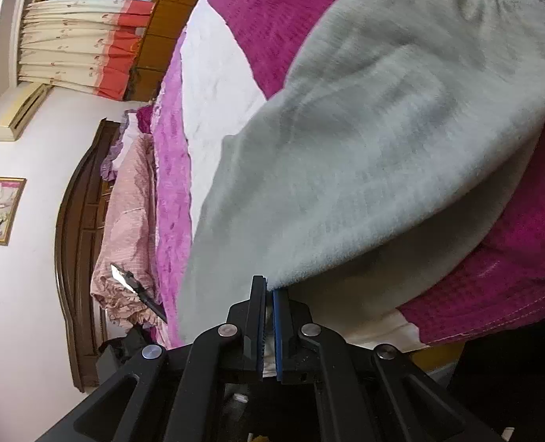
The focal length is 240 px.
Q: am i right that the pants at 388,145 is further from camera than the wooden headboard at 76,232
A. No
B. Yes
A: A.
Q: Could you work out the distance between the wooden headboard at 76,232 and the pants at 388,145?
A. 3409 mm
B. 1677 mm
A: B.
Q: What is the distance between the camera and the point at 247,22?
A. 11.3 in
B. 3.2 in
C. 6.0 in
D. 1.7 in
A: A.
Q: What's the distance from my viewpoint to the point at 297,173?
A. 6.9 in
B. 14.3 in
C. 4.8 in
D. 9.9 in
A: A.
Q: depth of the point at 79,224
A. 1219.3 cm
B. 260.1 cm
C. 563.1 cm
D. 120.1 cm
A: D.
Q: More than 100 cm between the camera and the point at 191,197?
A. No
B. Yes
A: A.
